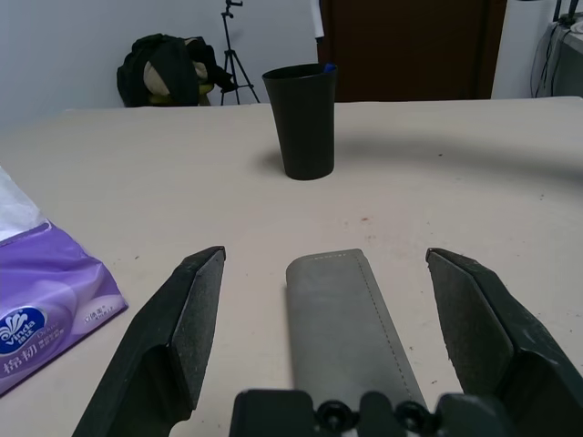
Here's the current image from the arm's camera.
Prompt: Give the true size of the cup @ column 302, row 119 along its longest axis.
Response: Around 13.4 cm, longest side.

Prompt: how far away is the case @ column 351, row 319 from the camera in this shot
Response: It's about 19.7 cm away.

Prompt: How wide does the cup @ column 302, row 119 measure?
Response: It measures about 6.4 cm.

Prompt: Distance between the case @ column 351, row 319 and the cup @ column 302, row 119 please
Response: About 23.8 cm, straight-line.

